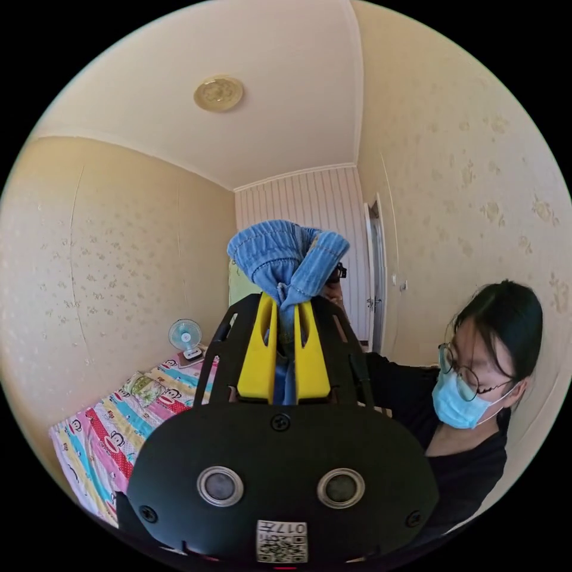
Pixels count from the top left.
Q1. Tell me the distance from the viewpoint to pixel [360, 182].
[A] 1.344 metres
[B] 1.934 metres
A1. B

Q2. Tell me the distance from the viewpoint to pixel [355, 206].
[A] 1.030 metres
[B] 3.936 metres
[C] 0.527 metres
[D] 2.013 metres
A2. D

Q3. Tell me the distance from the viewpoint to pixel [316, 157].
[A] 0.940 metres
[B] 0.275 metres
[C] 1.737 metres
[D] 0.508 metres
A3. C

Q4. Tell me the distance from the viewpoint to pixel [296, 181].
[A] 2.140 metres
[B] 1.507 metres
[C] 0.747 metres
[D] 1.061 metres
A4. A

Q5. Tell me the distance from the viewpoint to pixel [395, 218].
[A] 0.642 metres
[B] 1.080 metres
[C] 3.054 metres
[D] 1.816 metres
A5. B

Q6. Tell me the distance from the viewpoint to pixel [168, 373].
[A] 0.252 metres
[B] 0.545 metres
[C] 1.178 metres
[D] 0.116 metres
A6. C

